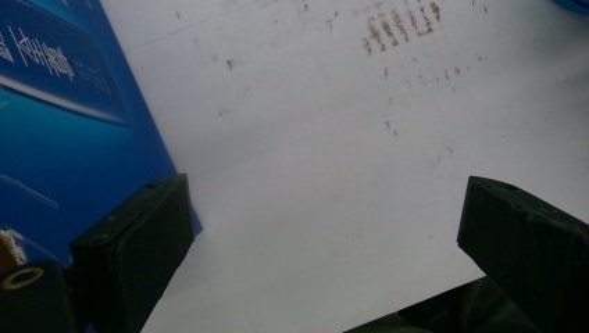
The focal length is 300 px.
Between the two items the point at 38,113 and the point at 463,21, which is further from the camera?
the point at 463,21

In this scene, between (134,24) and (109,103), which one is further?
(134,24)

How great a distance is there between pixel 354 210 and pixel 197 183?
0.139 metres

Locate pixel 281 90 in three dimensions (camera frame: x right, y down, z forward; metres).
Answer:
(-0.012, -0.065, 0.257)

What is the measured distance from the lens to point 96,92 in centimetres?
18.1

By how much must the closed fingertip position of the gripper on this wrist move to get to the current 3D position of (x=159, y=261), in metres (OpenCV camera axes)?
(-0.045, 0.017, -0.036)

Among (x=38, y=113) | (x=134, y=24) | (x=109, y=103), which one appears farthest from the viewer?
(x=134, y=24)

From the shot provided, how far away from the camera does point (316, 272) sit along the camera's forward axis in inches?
10.59

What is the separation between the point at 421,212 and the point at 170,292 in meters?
0.234

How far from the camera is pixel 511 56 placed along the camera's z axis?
0.262 metres

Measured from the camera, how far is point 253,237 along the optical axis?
0.869 feet

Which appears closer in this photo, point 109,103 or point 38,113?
point 38,113

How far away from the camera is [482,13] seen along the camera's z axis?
25.8 centimetres

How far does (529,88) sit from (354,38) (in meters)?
0.162

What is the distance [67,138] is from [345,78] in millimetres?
200

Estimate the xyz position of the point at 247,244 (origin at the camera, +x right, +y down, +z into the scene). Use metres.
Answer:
(-0.041, 0.069, 0.265)

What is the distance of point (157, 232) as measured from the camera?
0.076 m

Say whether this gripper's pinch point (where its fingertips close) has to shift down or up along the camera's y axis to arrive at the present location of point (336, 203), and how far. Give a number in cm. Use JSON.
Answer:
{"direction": "down", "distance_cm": 2.5}

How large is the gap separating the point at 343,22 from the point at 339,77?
4.6cm

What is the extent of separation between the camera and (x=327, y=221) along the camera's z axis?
266 mm

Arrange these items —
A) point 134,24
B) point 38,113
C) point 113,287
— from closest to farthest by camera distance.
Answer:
point 113,287, point 38,113, point 134,24

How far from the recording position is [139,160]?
0.201m

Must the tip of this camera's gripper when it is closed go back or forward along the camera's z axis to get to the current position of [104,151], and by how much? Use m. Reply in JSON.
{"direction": "forward", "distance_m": 0.051}

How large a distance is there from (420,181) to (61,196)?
0.252 metres

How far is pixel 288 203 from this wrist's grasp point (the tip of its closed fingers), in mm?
153

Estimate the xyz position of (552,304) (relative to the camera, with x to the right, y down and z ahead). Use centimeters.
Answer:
(5.5, 3.0, 6.4)

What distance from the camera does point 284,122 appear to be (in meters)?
0.259
